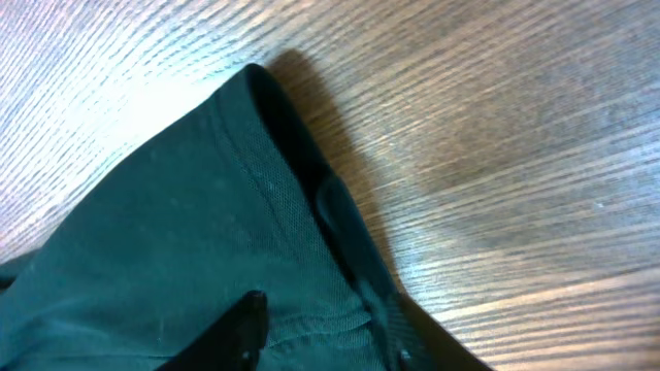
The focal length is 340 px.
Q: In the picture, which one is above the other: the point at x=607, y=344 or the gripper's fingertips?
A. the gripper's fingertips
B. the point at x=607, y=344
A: A.
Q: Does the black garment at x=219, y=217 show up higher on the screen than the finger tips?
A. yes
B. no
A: A.
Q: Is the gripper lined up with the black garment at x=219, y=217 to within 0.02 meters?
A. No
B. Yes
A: A.
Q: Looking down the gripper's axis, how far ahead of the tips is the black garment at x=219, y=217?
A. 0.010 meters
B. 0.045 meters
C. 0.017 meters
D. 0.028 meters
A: B.
